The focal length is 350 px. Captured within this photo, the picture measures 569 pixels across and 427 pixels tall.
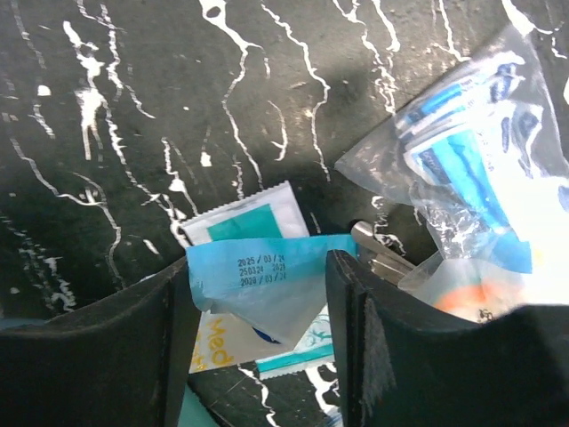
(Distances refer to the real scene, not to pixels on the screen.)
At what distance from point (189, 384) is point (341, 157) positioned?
0.541ft

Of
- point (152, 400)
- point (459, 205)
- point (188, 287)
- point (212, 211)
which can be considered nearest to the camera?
point (152, 400)

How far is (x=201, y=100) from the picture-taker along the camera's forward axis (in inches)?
6.50

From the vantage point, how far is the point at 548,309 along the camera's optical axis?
35mm

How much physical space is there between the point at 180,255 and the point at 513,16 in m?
0.19

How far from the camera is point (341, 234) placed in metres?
0.17

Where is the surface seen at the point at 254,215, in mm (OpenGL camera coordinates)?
(-15, 1, -176)

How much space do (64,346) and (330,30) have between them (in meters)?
0.15

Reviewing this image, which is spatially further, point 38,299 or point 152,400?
point 38,299

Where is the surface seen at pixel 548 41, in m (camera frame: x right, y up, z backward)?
(0.105, 0.070, -0.138)

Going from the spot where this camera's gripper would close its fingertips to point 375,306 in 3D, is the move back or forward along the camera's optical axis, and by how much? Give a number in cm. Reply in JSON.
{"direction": "back", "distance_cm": 6.7}

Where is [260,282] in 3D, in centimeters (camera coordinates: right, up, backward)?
(-0.9, -2.5, -13.3)

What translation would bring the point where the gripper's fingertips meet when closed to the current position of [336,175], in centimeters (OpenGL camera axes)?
(3.2, 3.6, -1.7)

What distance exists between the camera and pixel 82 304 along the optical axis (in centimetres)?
21.1

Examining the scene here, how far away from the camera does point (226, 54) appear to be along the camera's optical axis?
0.16m

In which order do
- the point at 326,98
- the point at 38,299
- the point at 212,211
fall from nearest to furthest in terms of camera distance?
the point at 326,98, the point at 212,211, the point at 38,299

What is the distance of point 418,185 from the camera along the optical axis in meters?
0.15

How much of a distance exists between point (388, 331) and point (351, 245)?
10.6 centimetres

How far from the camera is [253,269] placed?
131 millimetres

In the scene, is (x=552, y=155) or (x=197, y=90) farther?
(x=197, y=90)

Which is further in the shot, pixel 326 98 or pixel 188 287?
pixel 326 98

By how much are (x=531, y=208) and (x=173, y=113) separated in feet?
0.52

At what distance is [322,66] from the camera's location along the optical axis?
0.502 feet

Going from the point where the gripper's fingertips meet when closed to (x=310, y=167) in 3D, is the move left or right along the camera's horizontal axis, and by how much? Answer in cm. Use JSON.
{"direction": "right", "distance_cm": 2.0}

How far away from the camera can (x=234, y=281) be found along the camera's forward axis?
0.13 metres

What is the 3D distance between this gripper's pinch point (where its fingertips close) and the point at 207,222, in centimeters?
4.7

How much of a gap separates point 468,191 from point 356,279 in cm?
6.1
